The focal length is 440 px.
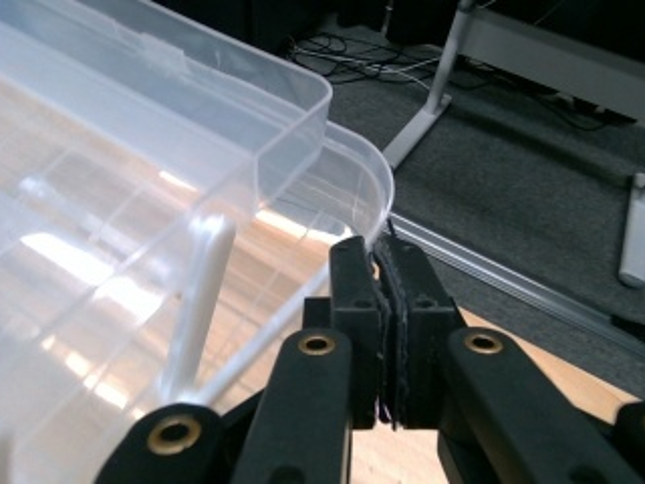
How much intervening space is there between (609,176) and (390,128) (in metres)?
0.772

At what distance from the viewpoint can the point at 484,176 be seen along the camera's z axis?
4.626ft

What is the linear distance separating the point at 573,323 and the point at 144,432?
125.0 cm

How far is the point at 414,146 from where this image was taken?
4.801 ft

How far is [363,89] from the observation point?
1638 millimetres

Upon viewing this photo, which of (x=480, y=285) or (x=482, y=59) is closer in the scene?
(x=480, y=285)

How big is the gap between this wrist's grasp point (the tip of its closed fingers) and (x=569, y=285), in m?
1.258

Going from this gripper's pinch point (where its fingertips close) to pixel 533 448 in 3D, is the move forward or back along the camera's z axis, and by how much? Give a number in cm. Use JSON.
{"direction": "back", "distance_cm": 6.3}

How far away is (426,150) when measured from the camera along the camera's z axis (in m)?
1.463

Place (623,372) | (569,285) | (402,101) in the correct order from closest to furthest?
(623,372)
(569,285)
(402,101)

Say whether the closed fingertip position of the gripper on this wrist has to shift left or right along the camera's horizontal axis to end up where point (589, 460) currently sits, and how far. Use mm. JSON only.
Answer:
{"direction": "right", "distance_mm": 17}

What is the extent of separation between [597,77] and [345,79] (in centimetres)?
83.8

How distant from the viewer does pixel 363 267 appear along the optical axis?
0.312 feet

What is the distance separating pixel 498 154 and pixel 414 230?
49.7cm

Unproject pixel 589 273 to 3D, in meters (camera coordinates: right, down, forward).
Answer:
(0.753, 0.088, 1.205)

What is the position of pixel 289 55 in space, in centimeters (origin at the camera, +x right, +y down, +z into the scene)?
(-12.8, -72.9, 171.3)

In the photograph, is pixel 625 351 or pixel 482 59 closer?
pixel 625 351

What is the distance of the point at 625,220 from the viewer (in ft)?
4.368

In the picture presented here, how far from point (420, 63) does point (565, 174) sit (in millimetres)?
716

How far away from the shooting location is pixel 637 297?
116.8 centimetres

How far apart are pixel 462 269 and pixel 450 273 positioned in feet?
0.128

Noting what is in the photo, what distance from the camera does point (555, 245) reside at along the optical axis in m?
1.260

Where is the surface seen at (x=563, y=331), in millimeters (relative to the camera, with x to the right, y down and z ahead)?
(609, 226, 1083)

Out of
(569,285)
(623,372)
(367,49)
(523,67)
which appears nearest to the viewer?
(623,372)

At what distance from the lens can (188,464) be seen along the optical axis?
0.052 metres

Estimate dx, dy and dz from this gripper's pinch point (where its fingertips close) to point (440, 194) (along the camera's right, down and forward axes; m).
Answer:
(0.353, -0.153, 1.231)

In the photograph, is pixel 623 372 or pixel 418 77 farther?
pixel 418 77
